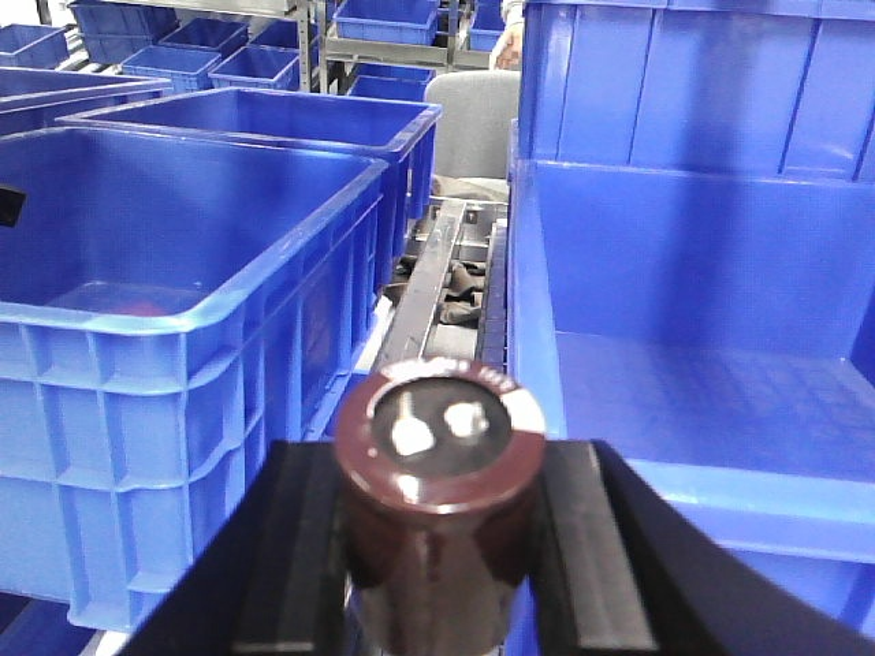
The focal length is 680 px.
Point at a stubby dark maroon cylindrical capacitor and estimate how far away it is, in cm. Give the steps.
Location: (439, 444)
Edge pixels: (343, 507), (533, 507)
Size in pixels = 533 - 343 = 190 px
True size ≈ 2.5 cm
Depth = focal length · true size / size in pixels = 680 · 2.5 / 190 = 8.9 cm
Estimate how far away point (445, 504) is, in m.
0.084
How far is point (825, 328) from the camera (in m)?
0.607
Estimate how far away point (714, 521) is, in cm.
18.0
